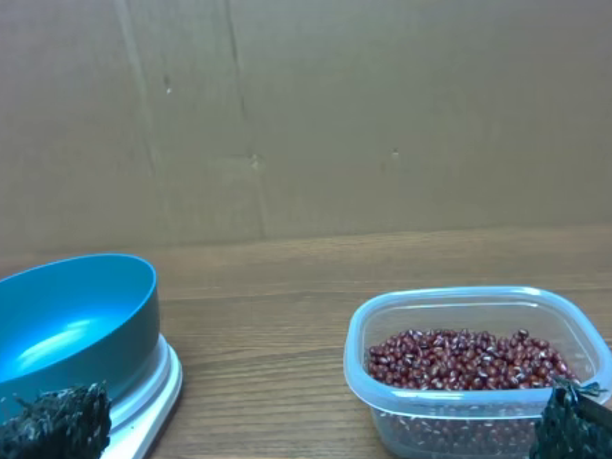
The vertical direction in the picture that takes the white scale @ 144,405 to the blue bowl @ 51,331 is up.
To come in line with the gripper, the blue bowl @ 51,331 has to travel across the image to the right.
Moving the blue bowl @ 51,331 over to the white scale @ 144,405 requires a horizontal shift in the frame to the right.
